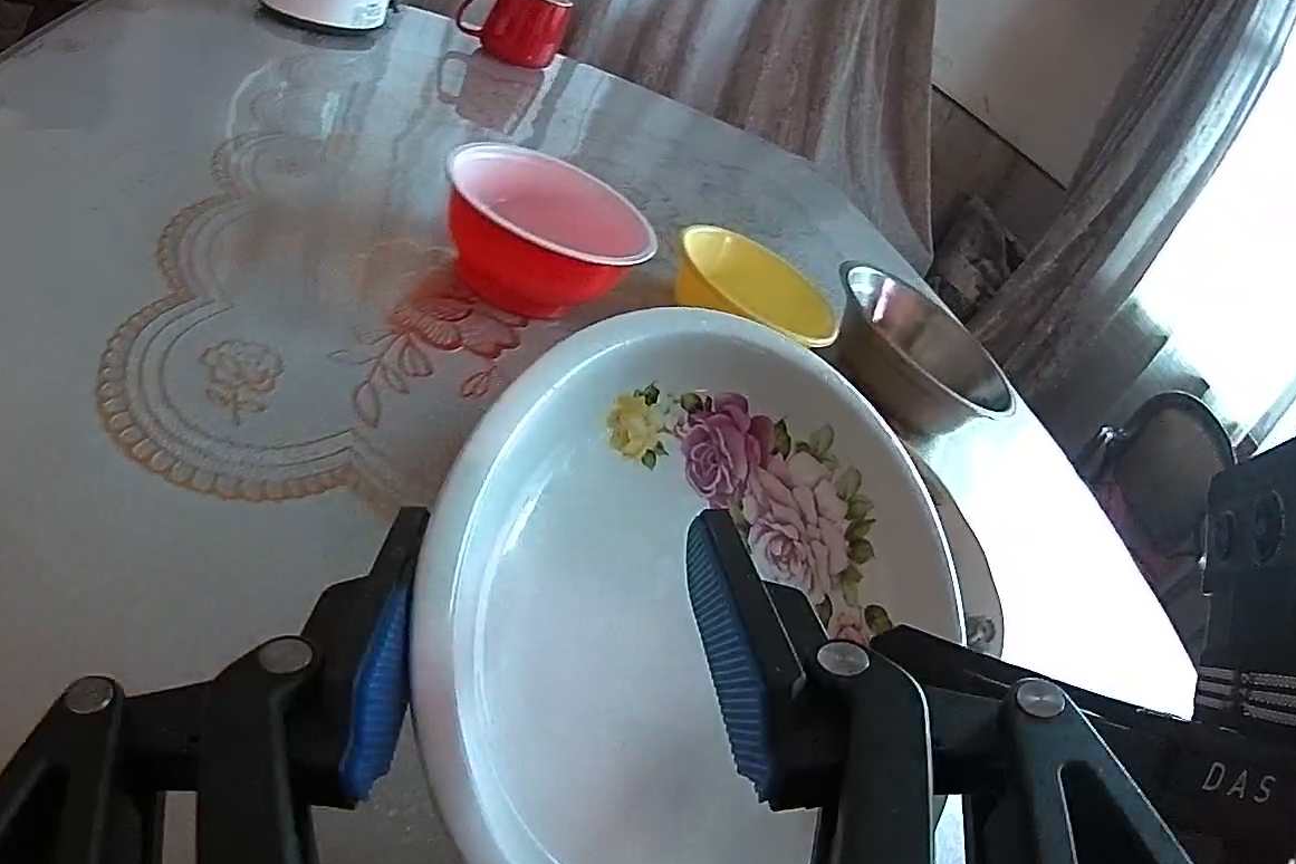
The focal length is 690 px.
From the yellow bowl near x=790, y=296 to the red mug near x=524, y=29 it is 43.0 cm.
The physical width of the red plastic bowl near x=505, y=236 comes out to 8.5 cm.
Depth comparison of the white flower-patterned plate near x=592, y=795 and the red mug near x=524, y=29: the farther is the red mug.
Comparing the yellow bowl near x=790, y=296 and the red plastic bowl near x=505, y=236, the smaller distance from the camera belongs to the red plastic bowl.
